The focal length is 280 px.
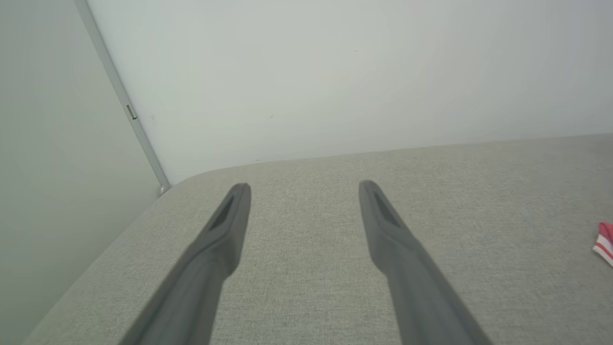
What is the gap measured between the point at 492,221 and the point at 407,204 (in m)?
0.088

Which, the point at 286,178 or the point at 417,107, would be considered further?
the point at 417,107

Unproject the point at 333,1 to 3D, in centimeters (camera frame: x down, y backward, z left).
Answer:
(-34.0, -53.5, -5.5)

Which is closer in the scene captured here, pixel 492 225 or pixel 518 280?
pixel 518 280

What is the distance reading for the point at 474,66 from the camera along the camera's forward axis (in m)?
0.547

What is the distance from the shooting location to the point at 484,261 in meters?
0.236

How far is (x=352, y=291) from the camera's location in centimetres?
23.7

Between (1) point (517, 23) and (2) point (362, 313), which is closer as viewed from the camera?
(2) point (362, 313)

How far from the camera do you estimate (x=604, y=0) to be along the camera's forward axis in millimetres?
453

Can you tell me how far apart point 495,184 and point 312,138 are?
434 mm

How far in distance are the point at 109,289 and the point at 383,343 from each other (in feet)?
0.971

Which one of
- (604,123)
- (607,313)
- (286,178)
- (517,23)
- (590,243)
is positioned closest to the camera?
(607,313)

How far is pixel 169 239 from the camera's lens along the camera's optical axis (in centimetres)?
36.2

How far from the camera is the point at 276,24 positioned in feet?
1.875

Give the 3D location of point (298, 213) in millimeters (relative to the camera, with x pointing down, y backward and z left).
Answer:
(53, -349, 9)

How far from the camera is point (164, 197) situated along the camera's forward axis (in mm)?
496

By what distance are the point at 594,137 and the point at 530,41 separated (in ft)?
0.773

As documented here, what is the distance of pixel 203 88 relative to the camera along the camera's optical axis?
2.185 ft

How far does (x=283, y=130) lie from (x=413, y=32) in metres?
0.358

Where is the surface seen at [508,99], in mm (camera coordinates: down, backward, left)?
(-159, -566, -442)

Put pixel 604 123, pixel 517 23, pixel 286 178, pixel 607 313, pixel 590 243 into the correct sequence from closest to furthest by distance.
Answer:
pixel 607 313
pixel 590 243
pixel 286 178
pixel 517 23
pixel 604 123

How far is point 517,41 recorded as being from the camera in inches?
20.15

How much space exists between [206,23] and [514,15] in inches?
24.57
